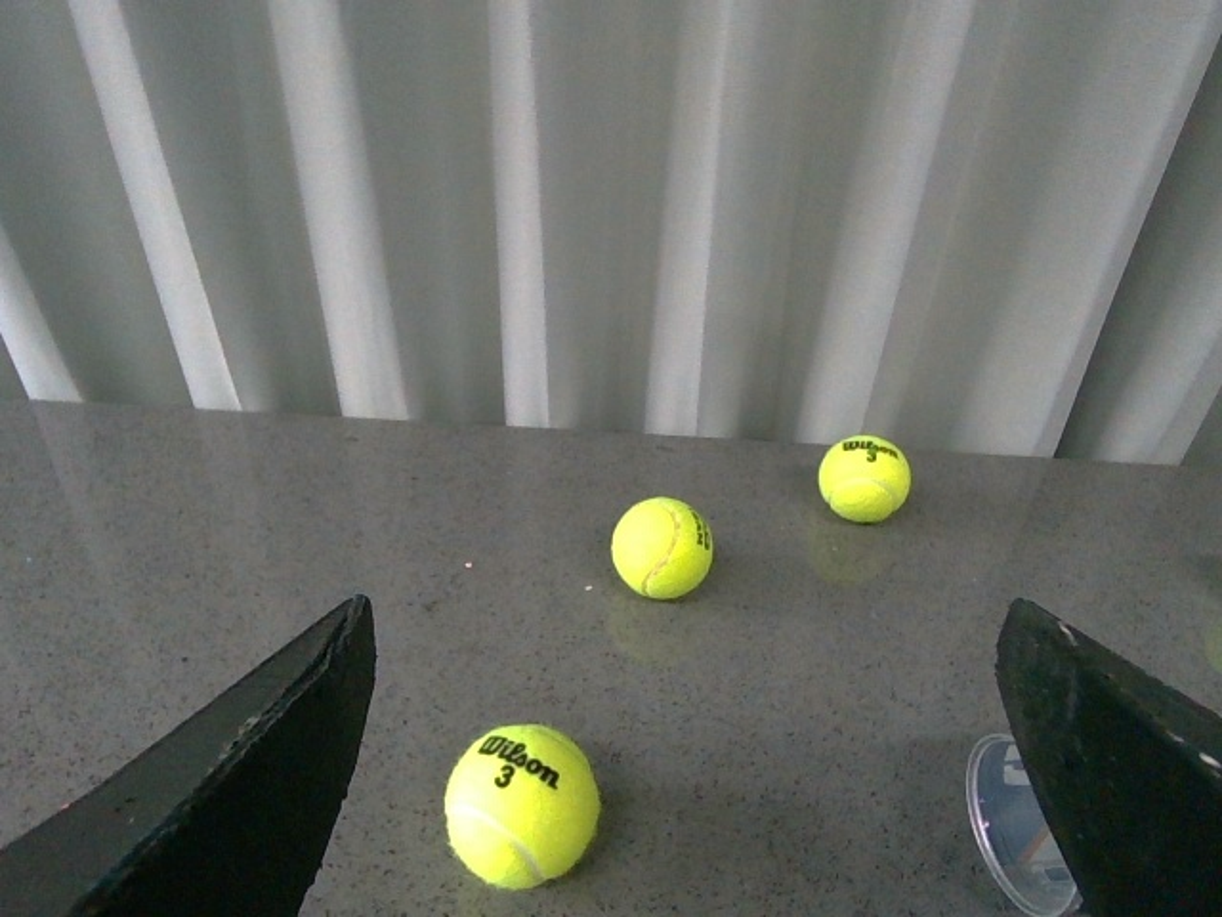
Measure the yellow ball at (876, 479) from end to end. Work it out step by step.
Physical size ≈ 6.6 cm
Edges: (820, 479), (909, 479)
Apparent size = 909 - 820 = 89 px
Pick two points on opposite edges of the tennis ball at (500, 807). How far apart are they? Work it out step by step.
Physical size ≈ 6.6 cm
Edges: (445, 807), (598, 807)
Apparent size = 598 - 445 = 153 px
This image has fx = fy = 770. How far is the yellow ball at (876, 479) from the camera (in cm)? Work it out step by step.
Distance from the camera = focal length · physical size / apparent size = 770 · 6.6 / 89 = 57.1 cm
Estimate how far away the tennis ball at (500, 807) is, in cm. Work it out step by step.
Distance from the camera = focal length · physical size / apparent size = 770 · 6.6 / 153 = 33.2 cm
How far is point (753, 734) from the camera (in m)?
0.421
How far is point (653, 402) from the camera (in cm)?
71.6
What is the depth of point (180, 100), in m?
0.572
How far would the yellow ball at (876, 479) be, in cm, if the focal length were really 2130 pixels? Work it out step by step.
Distance from the camera = focal length · physical size / apparent size = 2130 · 6.6 / 89 = 158.0 cm
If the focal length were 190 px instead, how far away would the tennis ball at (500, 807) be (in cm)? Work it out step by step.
Distance from the camera = focal length · physical size / apparent size = 190 · 6.6 / 153 = 8.2 cm
